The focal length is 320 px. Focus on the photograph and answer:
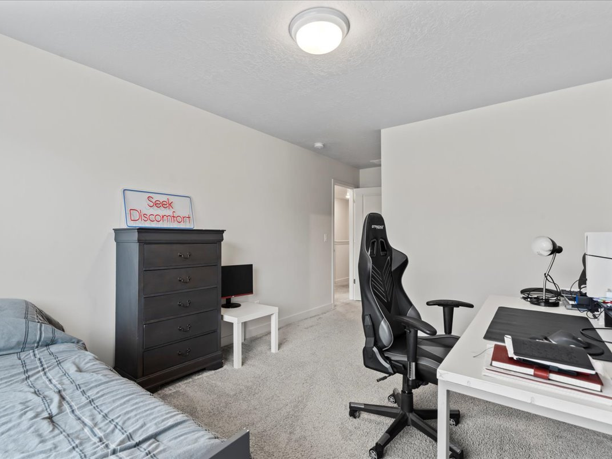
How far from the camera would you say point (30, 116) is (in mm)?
2171

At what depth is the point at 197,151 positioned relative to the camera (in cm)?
328

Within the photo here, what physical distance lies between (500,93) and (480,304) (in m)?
2.06

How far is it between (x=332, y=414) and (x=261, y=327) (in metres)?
1.95

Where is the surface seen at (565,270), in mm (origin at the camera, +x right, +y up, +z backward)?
(2330, -369, -2948)

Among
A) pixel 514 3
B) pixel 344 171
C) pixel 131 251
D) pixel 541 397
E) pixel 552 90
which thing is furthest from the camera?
pixel 344 171

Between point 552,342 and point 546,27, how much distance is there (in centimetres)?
195

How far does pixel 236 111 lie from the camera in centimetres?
336

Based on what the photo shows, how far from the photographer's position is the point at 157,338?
2.45 meters

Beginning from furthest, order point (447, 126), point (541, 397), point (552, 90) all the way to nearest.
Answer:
point (447, 126)
point (552, 90)
point (541, 397)

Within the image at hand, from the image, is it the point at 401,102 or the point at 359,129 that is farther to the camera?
the point at 359,129

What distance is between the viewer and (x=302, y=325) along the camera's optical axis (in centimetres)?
440

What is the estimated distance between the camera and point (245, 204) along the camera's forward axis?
3.81 meters

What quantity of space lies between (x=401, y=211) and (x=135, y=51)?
304 cm

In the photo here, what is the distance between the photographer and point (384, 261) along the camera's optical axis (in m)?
2.16

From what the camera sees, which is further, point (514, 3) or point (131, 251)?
point (131, 251)

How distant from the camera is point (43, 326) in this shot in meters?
1.79

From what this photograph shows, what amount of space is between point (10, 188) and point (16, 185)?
45 millimetres

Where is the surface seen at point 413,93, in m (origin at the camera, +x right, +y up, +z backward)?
(0.99, 1.26, -3.01)

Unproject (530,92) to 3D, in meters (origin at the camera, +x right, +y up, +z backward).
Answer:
(2.05, 1.26, -3.00)

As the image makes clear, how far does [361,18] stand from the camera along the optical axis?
1.94 metres

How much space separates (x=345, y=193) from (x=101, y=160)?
20.3 ft

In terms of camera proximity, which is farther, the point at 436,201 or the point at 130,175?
the point at 436,201
